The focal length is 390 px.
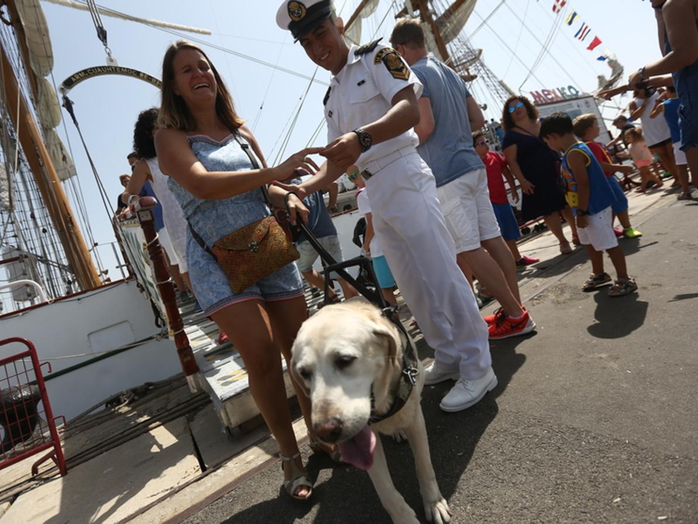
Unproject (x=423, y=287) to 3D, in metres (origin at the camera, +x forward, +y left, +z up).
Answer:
(2.37, -0.45, -0.15)

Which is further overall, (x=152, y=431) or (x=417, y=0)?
(x=417, y=0)

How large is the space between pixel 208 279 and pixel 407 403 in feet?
3.49

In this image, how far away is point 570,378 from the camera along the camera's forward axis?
2177mm

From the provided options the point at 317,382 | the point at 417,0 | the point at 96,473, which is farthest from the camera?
the point at 417,0

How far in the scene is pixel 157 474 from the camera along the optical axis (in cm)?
260

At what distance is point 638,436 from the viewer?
159 centimetres

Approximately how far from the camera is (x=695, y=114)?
255cm

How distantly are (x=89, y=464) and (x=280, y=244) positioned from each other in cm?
272

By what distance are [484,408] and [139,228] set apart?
122 inches

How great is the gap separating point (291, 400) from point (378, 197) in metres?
1.73

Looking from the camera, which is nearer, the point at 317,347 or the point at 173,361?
the point at 317,347

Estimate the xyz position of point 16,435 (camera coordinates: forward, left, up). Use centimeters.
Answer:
(413, 354, -184)

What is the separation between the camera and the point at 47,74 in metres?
10.1

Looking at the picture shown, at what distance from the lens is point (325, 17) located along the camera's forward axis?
2181mm

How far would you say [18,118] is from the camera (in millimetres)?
8208

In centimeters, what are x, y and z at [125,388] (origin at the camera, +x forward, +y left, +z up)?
(553, 317, -179)

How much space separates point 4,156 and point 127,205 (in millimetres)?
11783

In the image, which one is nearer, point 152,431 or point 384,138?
point 384,138

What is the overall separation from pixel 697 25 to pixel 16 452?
674cm

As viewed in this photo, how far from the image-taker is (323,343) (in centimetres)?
139

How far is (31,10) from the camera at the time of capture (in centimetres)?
933

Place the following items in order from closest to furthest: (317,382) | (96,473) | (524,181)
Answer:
1. (317,382)
2. (96,473)
3. (524,181)
